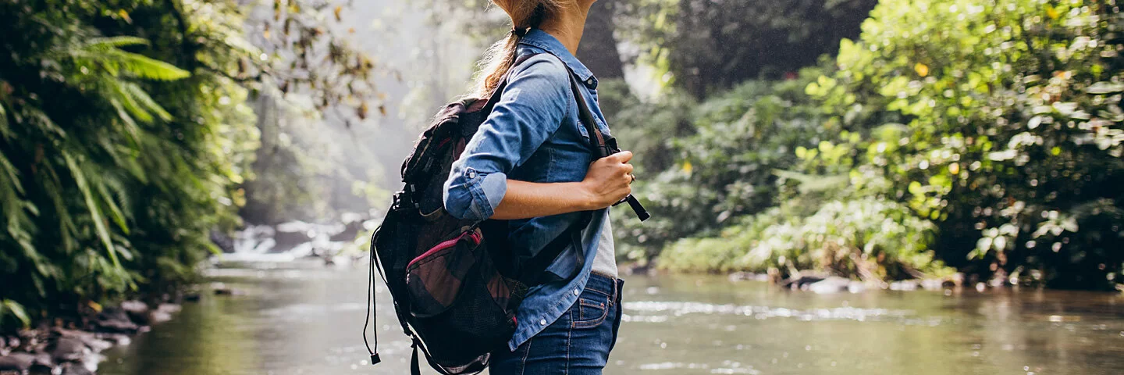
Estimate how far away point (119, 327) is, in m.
6.746
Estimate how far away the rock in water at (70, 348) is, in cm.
541.4
